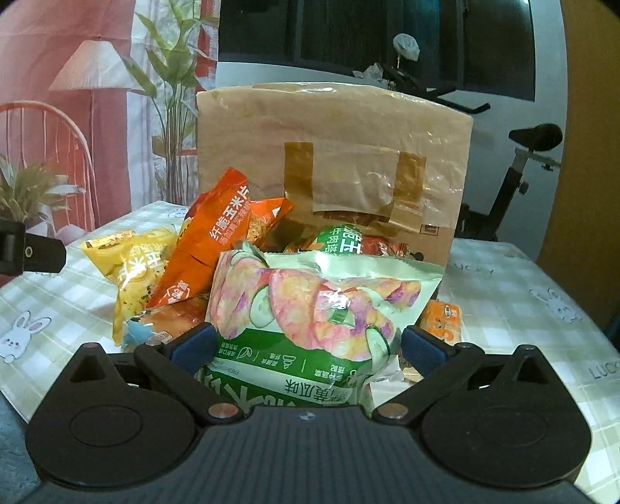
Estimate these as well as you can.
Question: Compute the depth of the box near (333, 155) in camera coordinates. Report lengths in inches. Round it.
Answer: 10

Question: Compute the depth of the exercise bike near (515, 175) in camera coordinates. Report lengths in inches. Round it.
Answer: 34

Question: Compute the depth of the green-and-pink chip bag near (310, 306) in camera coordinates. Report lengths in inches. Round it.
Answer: 5

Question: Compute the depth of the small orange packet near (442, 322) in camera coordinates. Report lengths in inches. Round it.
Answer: 9

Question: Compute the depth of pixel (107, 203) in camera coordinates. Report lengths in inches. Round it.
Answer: 22

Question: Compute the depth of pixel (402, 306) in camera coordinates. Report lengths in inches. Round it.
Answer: 5

